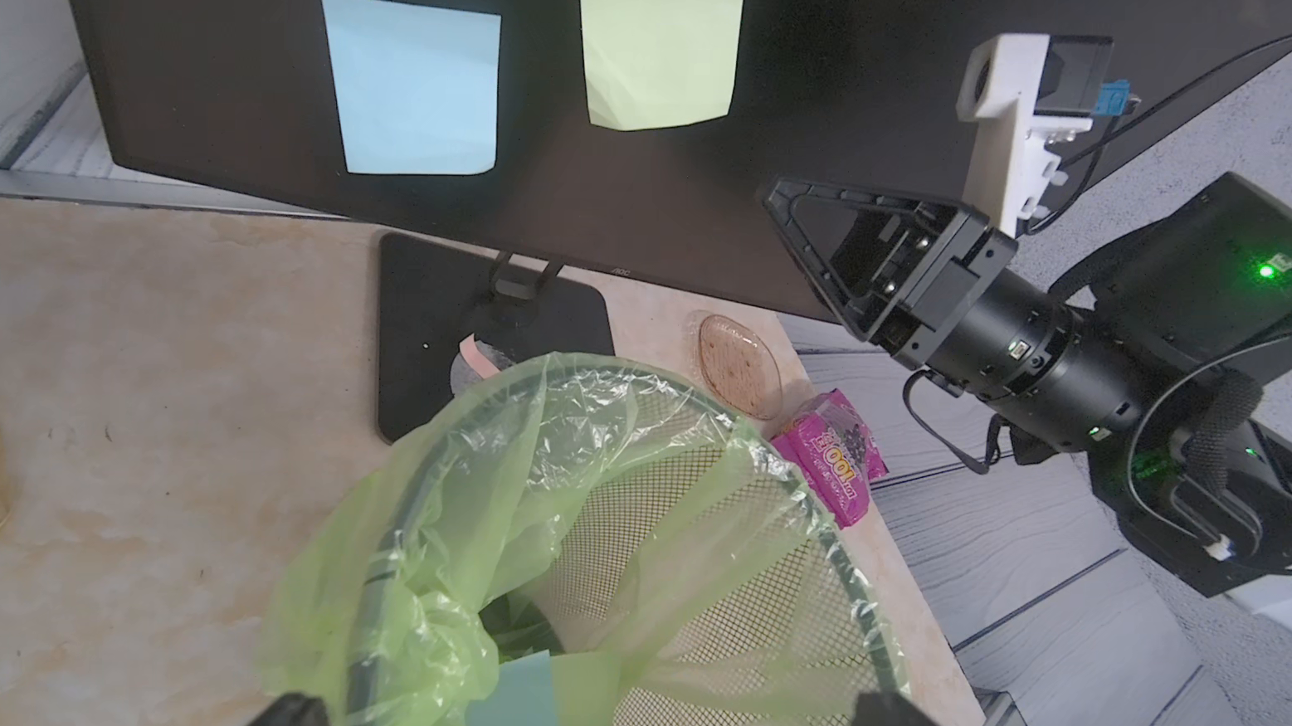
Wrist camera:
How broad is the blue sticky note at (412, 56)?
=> 7.6cm
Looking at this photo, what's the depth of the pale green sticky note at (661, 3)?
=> 24.9cm
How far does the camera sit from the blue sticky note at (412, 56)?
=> 25.6cm
